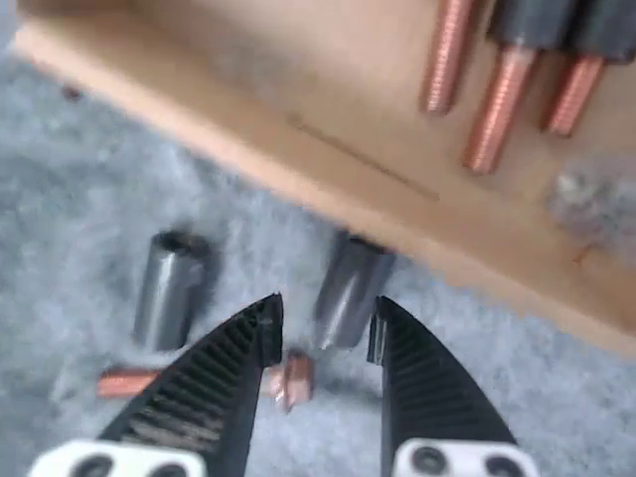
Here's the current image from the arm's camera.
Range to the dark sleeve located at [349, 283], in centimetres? 13.6 cm
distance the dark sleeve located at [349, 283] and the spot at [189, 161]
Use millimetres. 60 mm
